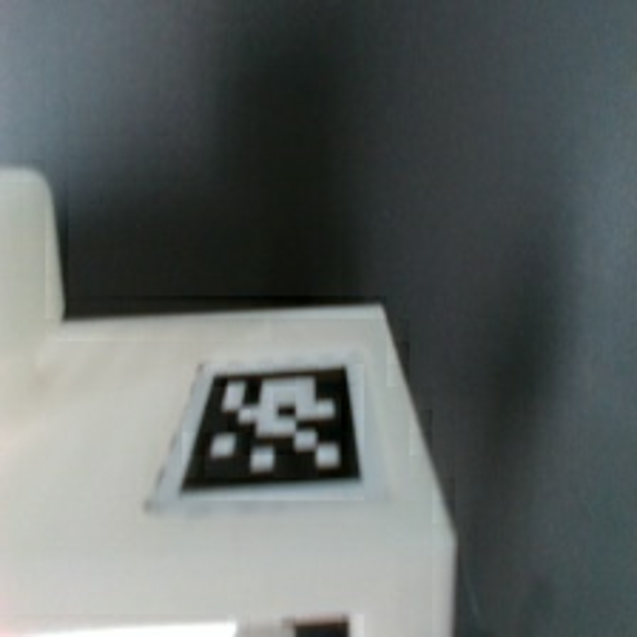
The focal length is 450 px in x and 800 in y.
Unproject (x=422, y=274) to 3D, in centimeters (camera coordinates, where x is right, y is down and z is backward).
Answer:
(2.2, -0.5, -10.2)

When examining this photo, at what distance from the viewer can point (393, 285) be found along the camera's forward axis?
0.335ft

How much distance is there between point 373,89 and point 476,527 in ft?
0.215

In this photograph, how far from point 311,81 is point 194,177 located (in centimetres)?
2.8

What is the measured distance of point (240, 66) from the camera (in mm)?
94

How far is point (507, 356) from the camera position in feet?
0.345

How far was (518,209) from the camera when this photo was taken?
99mm

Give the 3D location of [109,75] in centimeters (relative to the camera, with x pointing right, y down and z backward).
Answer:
(-4.4, -2.8, -9.4)

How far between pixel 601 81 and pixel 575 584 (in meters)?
0.070

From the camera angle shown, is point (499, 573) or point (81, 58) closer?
point (81, 58)

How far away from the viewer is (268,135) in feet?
0.316

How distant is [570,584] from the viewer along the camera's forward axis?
11.6cm

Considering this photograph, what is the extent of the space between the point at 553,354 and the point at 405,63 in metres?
0.051

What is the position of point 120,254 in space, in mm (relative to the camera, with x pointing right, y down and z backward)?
(-45, -7, -101)

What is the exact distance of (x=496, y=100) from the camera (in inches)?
3.76

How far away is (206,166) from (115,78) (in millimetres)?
21

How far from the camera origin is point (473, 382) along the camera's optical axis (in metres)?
0.106

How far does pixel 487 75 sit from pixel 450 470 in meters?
0.052

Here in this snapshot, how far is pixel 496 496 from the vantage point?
4.38 inches

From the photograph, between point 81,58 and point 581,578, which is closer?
point 81,58
